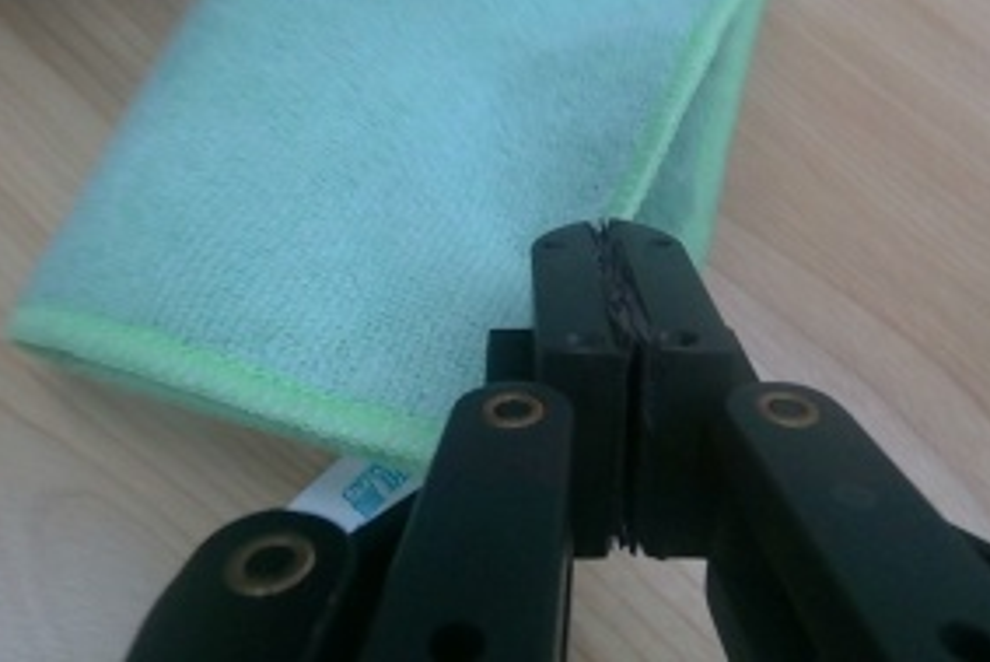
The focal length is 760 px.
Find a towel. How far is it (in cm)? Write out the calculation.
Position in the image: (446, 82)
Opposite edges: (185, 20), (718, 182)
Span in pixels = √((718 - 185)² + (182 - 20)²) = 557 px
Physical span ≈ 12.9 cm
Distance = focal length · physical span / span in pixels = 760 · 12.9 / 557 = 17.6 cm
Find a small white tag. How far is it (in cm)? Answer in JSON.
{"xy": [351, 495], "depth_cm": 13.3}
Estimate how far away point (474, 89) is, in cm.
17.5
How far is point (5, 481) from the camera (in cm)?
14.4
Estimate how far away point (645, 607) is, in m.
0.138
